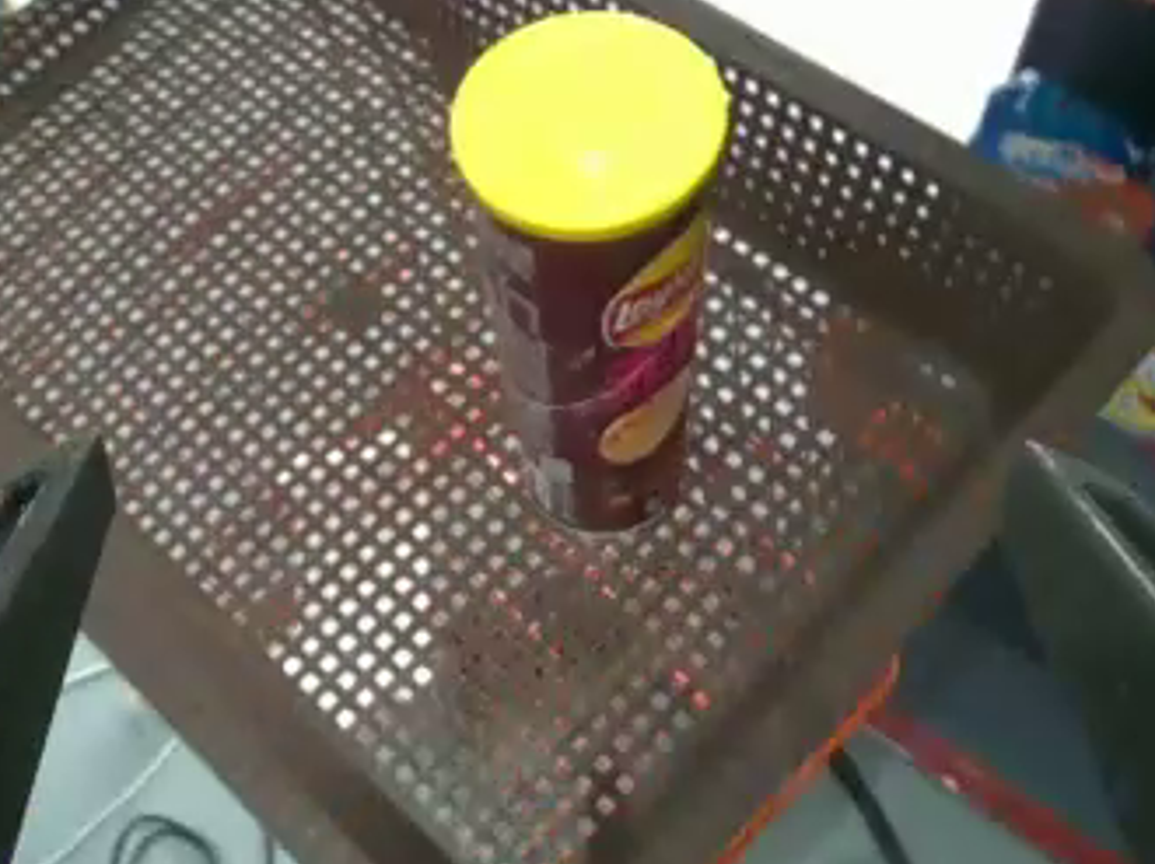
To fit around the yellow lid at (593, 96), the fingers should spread 70 millimetres.
